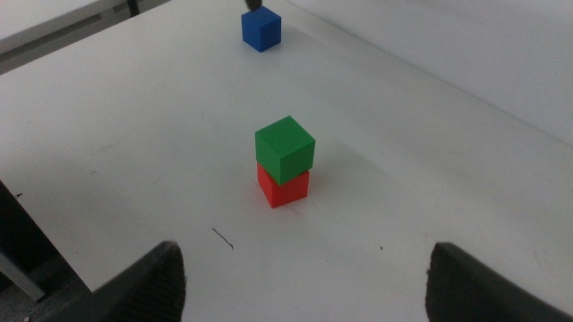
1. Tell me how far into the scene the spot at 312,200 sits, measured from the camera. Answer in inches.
Roughly 20.8 inches.
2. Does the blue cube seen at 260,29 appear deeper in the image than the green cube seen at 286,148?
Yes.
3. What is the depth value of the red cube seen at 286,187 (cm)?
Roughly 49.6 centimetres.
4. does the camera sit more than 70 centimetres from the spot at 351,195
No.
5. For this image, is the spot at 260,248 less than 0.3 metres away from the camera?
No.
